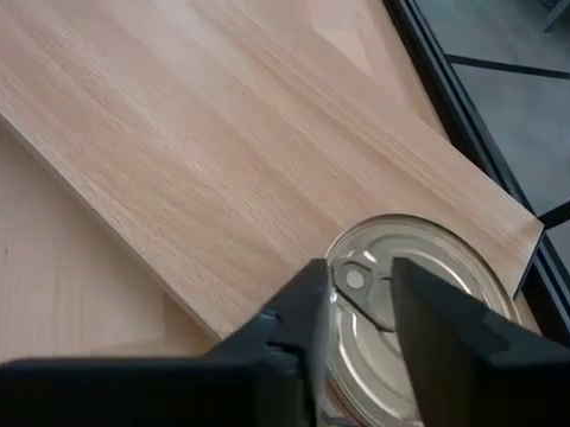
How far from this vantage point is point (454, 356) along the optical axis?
63 millimetres

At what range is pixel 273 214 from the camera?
192 mm

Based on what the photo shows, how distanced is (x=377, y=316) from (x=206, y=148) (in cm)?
11.9

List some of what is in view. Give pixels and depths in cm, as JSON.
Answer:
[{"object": "silver-lidded tin", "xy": [443, 255], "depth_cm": 20.6}]

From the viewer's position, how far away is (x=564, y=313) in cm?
25.4

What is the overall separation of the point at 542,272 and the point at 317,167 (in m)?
0.191

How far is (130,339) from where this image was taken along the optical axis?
0.189 metres

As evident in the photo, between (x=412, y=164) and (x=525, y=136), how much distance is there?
6.623 ft

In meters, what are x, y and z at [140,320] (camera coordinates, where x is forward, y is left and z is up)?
(0.194, 0.070, -0.053)

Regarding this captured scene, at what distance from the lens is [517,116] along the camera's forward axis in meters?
1.926

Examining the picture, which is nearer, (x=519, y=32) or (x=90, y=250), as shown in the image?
(x=90, y=250)

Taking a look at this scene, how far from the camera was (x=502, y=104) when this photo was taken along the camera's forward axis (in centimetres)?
194.4

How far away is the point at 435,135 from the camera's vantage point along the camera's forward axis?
0.834ft

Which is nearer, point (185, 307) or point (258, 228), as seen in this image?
point (185, 307)

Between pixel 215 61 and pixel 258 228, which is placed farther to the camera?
pixel 215 61

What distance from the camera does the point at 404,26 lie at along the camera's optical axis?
38.6 centimetres

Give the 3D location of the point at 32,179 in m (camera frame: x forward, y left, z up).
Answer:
(0.215, 0.134, 0.018)

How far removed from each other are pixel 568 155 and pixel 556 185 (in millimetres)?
292
